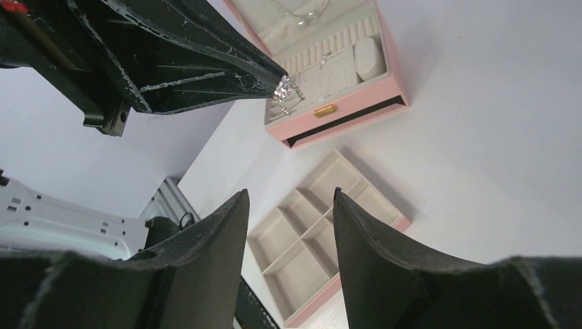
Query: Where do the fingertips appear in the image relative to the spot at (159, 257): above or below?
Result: Above.
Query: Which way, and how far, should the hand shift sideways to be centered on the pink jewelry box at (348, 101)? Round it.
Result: 9 centimetres to the right.
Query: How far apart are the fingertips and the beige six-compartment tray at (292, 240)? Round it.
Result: ~34 centimetres.
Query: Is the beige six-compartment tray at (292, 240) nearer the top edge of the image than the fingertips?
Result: No.
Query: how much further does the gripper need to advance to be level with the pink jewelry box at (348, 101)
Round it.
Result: ~28 centimetres.
